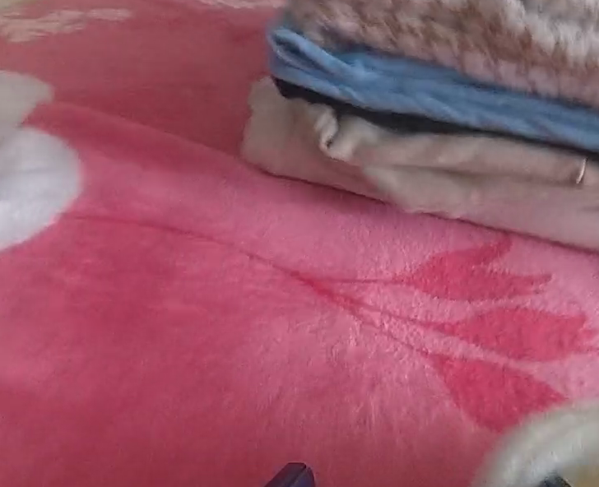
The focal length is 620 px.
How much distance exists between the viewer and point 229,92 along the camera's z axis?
36.6 cm

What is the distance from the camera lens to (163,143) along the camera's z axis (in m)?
0.32

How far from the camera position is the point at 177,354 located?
0.22m

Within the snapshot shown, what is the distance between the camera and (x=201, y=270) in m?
0.26

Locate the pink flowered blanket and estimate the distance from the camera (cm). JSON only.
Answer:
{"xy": [221, 304], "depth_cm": 24.2}

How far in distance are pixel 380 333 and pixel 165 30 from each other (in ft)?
0.96

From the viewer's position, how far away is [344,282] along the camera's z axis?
0.26m

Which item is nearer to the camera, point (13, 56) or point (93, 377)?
point (93, 377)

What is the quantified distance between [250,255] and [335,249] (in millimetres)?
39

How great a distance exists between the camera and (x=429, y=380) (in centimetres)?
23.3

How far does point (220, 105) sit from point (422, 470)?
0.780 ft

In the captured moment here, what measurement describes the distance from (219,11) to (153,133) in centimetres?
18.9

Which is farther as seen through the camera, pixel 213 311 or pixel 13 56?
pixel 13 56

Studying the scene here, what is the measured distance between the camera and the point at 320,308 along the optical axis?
25.0 centimetres

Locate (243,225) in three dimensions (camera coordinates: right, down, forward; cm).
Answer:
(-2.5, -0.8, 27.9)

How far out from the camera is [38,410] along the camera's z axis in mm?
193

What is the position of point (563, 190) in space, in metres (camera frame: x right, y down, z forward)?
(0.127, -0.029, 0.286)

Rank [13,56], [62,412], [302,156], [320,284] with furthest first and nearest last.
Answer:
1. [13,56]
2. [302,156]
3. [320,284]
4. [62,412]
